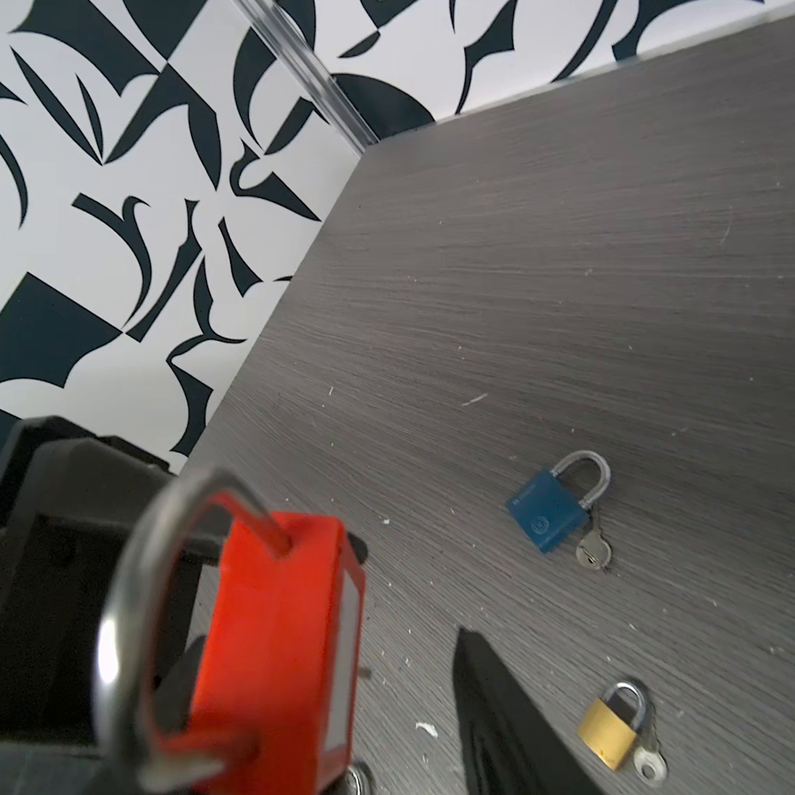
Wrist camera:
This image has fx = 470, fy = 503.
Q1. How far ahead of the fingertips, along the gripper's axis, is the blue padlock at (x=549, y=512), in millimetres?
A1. 159 millimetres in the pointing direction.

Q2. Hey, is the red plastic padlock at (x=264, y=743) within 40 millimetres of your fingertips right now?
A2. yes

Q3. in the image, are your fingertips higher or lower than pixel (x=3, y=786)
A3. In the image, the fingertips appear higher than pixel (x=3, y=786).

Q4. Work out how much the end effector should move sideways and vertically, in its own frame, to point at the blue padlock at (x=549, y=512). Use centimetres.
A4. It's 12.9 centimetres to the right and 10.4 centimetres down in the gripper's frame.

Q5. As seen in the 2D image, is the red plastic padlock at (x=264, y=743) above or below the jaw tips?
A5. The red plastic padlock at (x=264, y=743) appears below the jaw tips in the 2D image.

